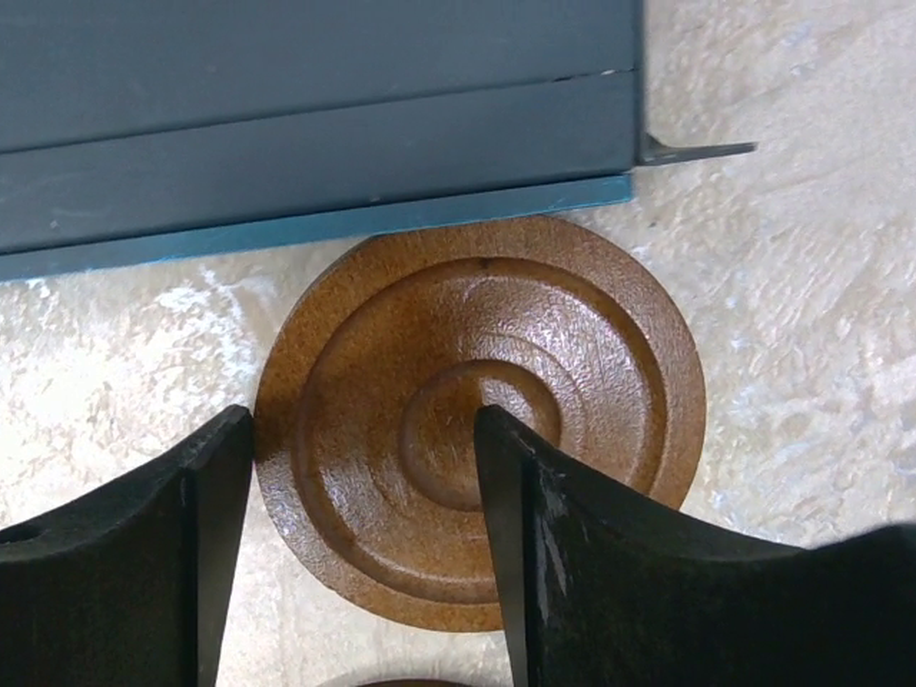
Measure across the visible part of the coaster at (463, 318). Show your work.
Actual size ≈ 10.8 cm
Opposite edges: (282, 536), (658, 282)
Size in pixels = √((658 - 282)² + (536 - 282)²) = 454 px
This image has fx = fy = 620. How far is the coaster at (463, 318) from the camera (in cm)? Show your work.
Depth = focal length · actual size / size in pixels = 620 · 10.8 / 454 = 14.7 cm
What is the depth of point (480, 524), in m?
0.157
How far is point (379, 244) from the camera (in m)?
0.137
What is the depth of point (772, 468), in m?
0.165
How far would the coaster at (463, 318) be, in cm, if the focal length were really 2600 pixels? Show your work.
Depth = focal length · actual size / size in pixels = 2600 · 10.8 / 454 = 61.9 cm
